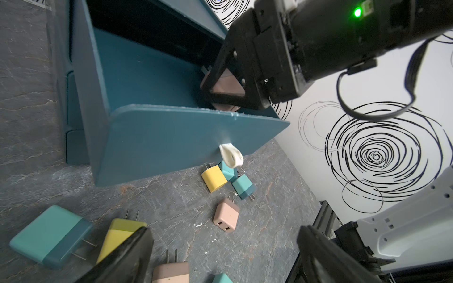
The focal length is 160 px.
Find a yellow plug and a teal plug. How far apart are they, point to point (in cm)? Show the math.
Yellow plug: at (213, 176), depth ≈ 33.3 cm
Teal plug: at (243, 185), depth ≈ 37.6 cm
Offset across the image ≈ 7.4 cm
Depth offset = 37.6 - 33.3 = 4.3 cm
Total distance = sqrt(offset across the image^2 + depth offset^2) = sqrt(7.4^2 + 4.3^2) = 8.6 cm
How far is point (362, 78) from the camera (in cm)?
57.2
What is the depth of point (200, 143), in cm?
11.3
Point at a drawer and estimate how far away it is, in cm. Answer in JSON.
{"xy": [154, 131], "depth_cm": 7.7}
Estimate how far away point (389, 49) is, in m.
0.101
